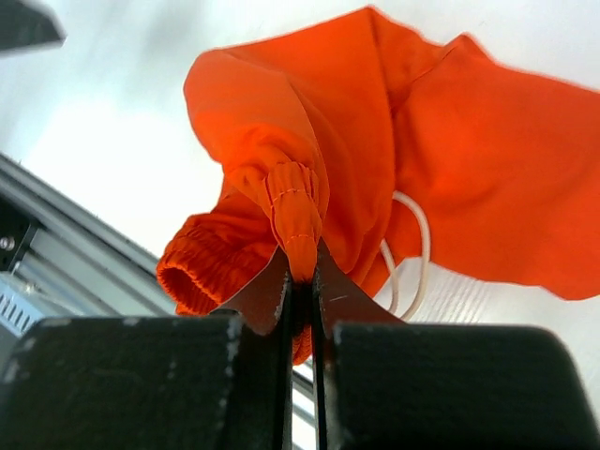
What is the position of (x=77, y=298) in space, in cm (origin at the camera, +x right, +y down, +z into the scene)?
(-23.8, 8.4, 37.8)

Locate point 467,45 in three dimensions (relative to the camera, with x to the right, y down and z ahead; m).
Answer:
(0.145, -0.153, 0.315)

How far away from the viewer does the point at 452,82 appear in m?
0.287

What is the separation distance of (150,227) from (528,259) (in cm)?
34.5

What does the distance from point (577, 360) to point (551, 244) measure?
10.5 cm

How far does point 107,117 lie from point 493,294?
43.5 centimetres

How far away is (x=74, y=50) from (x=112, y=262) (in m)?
0.266

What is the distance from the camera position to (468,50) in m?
0.312

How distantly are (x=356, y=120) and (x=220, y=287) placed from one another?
0.170 meters

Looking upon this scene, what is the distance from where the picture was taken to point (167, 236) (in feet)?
1.215

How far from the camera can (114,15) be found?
42.7 centimetres

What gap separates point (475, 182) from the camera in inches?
10.66

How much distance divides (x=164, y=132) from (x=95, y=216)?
119mm

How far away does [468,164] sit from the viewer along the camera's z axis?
10.76 inches

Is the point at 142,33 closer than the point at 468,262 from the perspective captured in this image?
No

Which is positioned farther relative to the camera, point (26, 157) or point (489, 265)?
point (26, 157)

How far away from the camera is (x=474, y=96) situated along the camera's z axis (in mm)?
282

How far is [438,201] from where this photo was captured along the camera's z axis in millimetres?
281

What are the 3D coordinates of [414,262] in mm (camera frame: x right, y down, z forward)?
(94, 35, 299)

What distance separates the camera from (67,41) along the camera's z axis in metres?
0.438

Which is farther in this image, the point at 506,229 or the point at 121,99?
the point at 121,99
